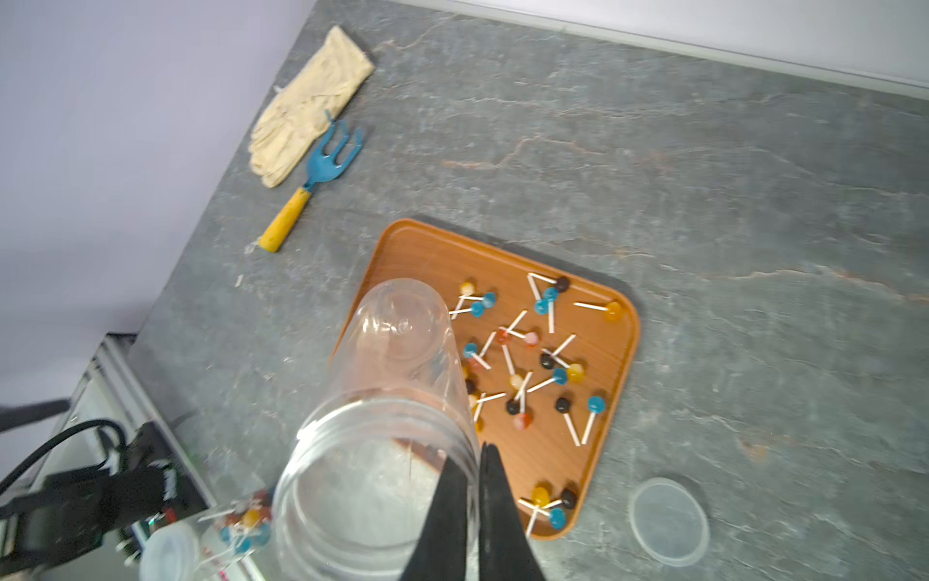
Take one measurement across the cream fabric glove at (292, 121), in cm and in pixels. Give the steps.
True span ≈ 24.9 cm
Edges: (252, 170), (357, 45)
Span in pixels = √((357 - 252)² + (170 - 45)²) = 163 px
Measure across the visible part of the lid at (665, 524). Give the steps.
True span ≈ 5.6 cm
Edges: (640, 544), (697, 501)
Span in pixels = √((697 - 640)² + (544 - 501)²) = 71 px
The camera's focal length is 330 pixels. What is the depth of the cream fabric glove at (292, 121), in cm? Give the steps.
Depth = focal length · true span / span in pixels = 330 · 24.9 / 163 = 50.4 cm
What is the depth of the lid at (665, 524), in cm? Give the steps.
Depth = focal length · true span / span in pixels = 330 · 5.6 / 71 = 26.0 cm
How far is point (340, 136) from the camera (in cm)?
48.5
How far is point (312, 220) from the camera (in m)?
0.477
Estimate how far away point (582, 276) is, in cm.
33.1
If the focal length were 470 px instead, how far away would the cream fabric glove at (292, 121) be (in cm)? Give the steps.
Depth = focal length · true span / span in pixels = 470 · 24.9 / 163 = 71.8 cm
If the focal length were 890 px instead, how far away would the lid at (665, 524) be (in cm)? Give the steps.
Depth = focal length · true span / span in pixels = 890 · 5.6 / 71 = 70.2 cm
